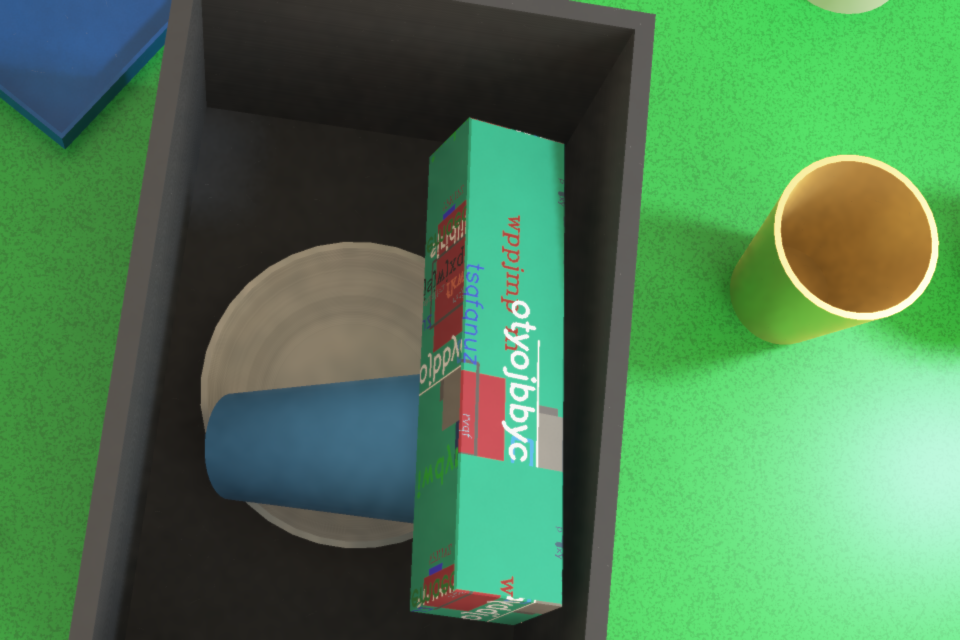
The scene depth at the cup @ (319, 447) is 0.68 meters.
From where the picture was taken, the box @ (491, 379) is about 0.63 meters away.
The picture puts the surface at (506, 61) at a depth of 0.72 meters.
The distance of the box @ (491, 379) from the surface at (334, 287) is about 0.18 meters.
